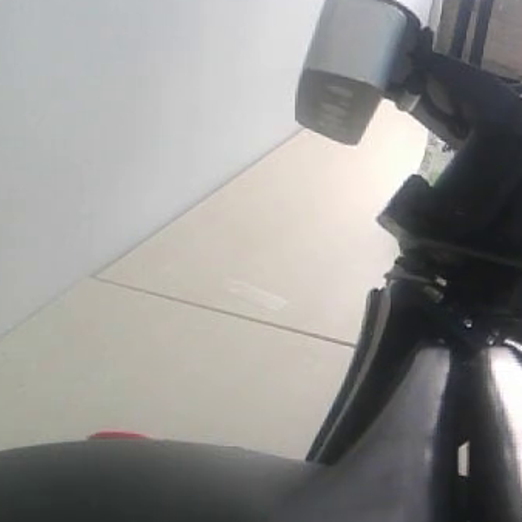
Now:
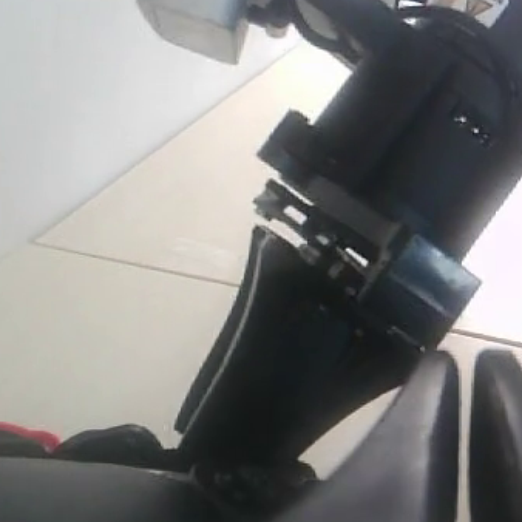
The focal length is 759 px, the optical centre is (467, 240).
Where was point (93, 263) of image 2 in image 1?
[150, 301]
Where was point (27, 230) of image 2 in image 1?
[90, 268]
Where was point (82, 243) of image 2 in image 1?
[140, 282]
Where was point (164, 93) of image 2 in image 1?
[222, 143]
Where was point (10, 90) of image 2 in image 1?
[90, 134]
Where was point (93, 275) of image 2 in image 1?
[150, 313]
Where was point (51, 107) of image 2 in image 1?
[124, 152]
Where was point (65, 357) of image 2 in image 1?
[123, 391]
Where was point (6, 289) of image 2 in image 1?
[69, 323]
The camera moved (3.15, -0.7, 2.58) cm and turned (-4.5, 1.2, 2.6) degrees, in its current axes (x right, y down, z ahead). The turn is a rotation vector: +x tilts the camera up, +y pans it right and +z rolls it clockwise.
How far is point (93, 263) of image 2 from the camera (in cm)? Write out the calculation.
Same point in image 1: (150, 301)
Lens distortion: small
Corrected for the turn = (150, 301) rotated by (4.5, -1.2, -2.6) degrees = (134, 256)
Parallax in x = 134 − 93 = 41 px
Pixels from centre = 134 − 467 = -333 px
Depth = (focal length × move right − pixels from centre × move ahead) ÷ parallax = (759 × 3.15 − (-333) × 2.58) ÷ 41 = (2390.85 − (-859.14)) ÷ 41 = 3249.99 ÷ 41 = 79.3 cm
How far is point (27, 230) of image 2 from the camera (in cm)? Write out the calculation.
Same point in image 1: (90, 268)
Lens distortion: too large to triangulate
Estimated depth ≈ 79.4 cm
